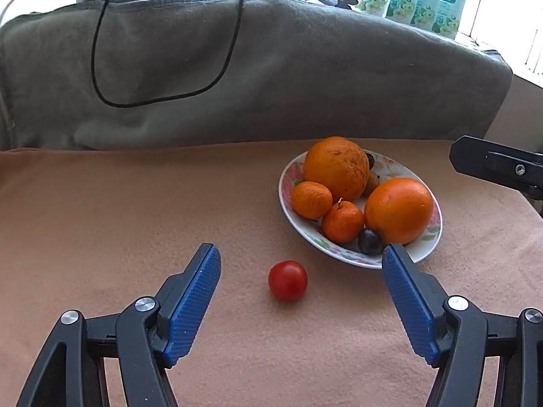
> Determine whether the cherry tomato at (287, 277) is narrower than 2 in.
yes
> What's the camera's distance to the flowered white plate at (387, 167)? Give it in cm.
34.9 cm
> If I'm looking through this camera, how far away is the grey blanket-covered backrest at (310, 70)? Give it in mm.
307 mm
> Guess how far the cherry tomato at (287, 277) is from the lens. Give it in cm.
20.8 cm
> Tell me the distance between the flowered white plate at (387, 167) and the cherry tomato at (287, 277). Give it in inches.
8.1 in
